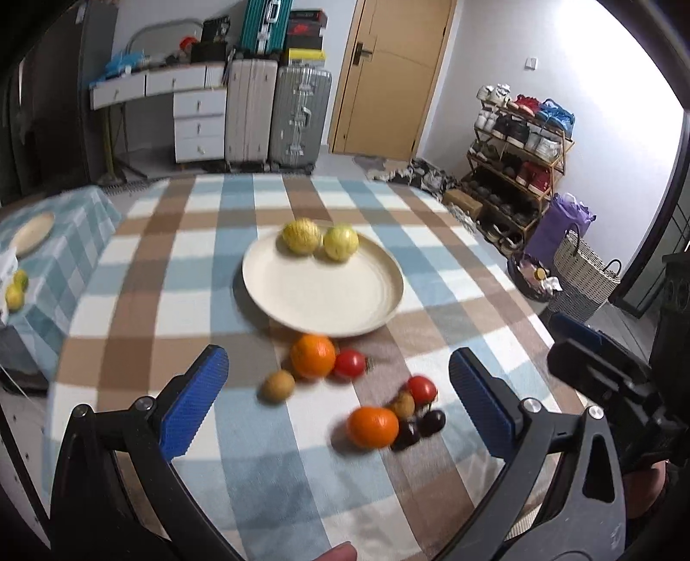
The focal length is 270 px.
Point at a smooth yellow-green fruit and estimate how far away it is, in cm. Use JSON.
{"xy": [341, 240], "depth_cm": 34.4}
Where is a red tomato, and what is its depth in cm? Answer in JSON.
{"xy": [422, 390], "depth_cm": 22.1}
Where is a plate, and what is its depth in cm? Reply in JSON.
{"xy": [312, 294], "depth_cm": 31.5}
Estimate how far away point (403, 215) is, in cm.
53.1
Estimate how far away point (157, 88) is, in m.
1.02
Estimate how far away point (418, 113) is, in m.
2.18
